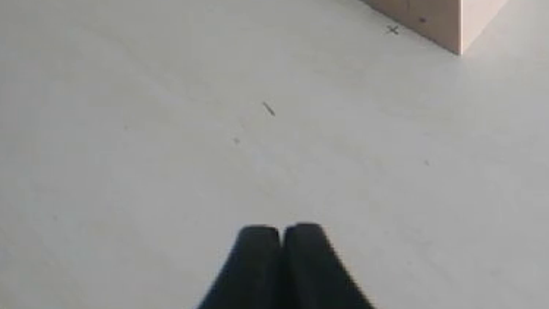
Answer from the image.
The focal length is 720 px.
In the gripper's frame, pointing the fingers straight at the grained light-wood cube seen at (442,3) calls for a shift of 11 centimeters to the right and 4 centimeters down.
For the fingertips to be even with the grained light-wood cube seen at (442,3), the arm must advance 34 centimeters.
